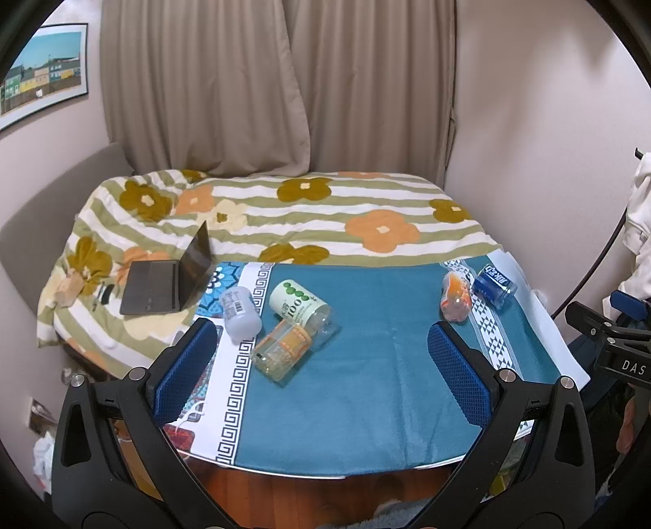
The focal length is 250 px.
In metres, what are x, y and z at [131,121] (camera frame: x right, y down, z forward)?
(-1.190, -0.794, 1.059)

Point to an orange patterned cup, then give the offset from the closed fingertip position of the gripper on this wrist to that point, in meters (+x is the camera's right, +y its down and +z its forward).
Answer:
[455, 301], offset (0.229, 0.055, 0.257)

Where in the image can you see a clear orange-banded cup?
(282, 352)

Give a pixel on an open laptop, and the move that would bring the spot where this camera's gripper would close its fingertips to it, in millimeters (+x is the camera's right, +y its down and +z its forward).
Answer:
(167, 280), offset (-549, 74, 623)

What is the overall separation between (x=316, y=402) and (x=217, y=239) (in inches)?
30.87

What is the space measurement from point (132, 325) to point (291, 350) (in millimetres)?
605

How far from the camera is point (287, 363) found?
320mm

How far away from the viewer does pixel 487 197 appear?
1.08m

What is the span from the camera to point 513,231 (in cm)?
90.9

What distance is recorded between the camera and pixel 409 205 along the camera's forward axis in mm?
1119

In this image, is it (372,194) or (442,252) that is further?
(372,194)

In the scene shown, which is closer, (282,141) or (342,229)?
(342,229)

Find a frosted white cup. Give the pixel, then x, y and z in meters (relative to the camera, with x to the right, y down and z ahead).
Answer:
[240,311], at (-0.128, 0.095, 0.365)

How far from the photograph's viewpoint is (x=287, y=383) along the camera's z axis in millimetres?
331

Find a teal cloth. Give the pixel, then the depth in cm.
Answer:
(366, 366), 35.4 cm

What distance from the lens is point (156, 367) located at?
6.7cm

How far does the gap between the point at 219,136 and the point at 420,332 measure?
1469 millimetres

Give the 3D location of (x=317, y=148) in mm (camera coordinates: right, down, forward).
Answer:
(-35, -615, 1448)

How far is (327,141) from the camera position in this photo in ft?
4.64

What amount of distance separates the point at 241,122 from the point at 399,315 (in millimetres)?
1325

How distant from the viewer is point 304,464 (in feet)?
0.76

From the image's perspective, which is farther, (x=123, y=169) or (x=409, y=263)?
(x=123, y=169)

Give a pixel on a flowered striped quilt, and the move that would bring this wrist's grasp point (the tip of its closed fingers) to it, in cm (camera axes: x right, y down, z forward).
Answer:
(284, 212), offset (-16.9, -19.7, 94.0)
